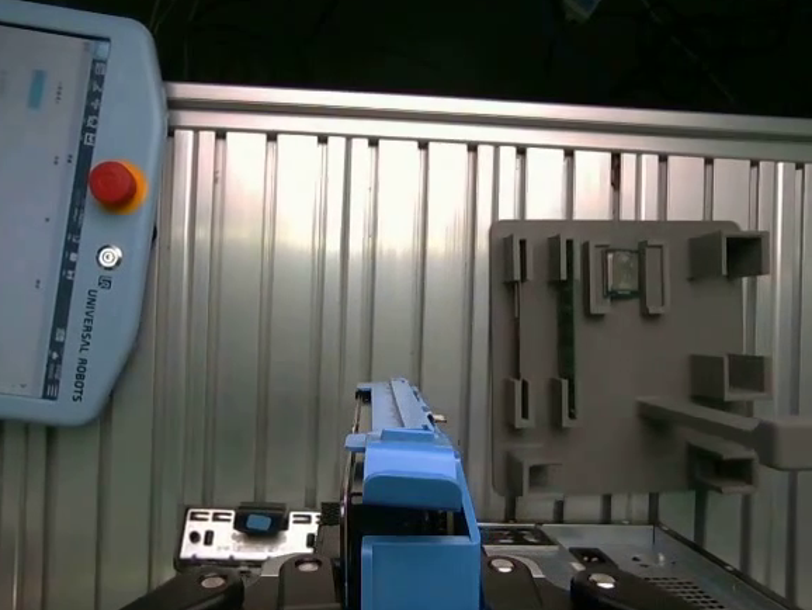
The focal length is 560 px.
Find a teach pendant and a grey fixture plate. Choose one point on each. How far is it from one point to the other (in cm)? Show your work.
Teach pendant: pixel (11, 207), depth ~ 39.2 cm
Grey fixture plate: pixel (617, 360), depth ~ 43.9 cm
Difference across the image ~ 46.7 cm
Depth difference = 43.9 - 39.2 = 4.7 cm
Total distance = sqrt(difference across the image**2 + depth difference**2) = sqrt(46.7**2 + 4.7**2) = 46.9 cm
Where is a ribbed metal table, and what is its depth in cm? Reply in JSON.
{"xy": [333, 276], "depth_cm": 43.5}
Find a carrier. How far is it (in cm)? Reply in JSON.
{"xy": [412, 529], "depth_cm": 11.0}
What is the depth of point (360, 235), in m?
0.437
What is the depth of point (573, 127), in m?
0.453
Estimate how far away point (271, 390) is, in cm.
43.2
